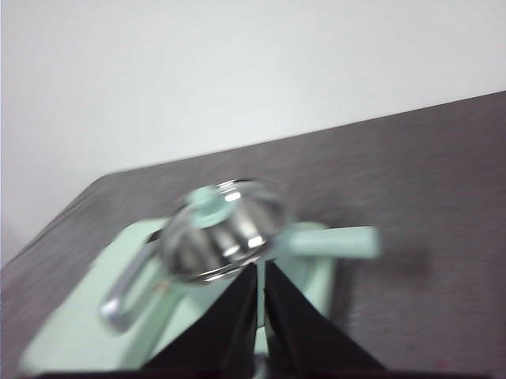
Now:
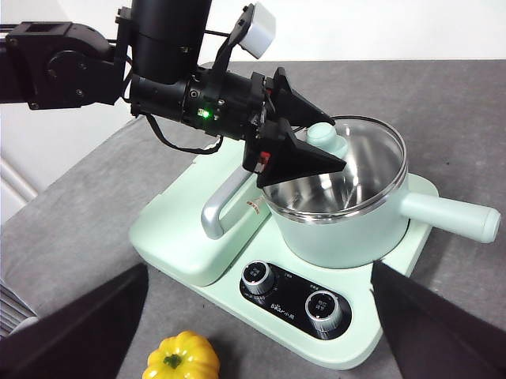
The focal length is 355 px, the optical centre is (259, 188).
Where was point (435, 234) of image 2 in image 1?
[342, 273]
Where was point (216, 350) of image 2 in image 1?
out of view
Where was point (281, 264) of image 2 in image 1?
hidden
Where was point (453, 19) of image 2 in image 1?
[309, 98]
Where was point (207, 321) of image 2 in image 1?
out of view
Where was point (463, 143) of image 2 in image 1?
[343, 190]
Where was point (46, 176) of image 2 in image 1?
out of view
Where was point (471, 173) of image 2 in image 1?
[356, 212]
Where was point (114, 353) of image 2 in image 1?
on the gripper
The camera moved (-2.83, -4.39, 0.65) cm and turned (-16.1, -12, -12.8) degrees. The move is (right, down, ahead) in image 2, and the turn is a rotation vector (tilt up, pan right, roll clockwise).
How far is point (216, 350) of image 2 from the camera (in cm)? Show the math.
Match in image 1: out of view, so can't triangulate
Estimated depth ≈ 42.9 cm
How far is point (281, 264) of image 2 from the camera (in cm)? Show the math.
Match in image 1: hidden, so can't triangulate
Estimated depth ≈ 42.0 cm
